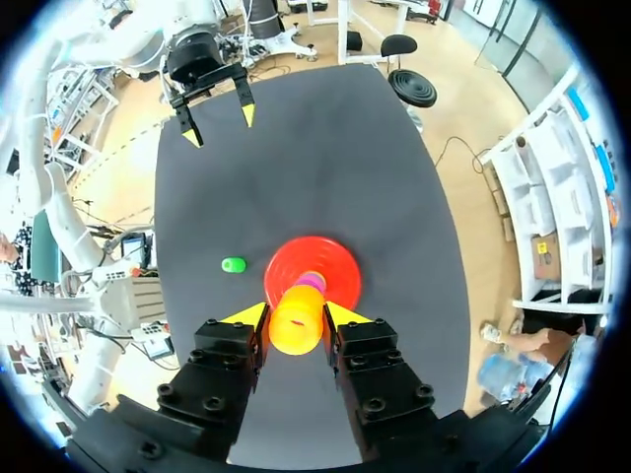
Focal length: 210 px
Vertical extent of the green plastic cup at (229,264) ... 5 centimeters
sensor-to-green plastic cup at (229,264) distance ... 35 centimeters
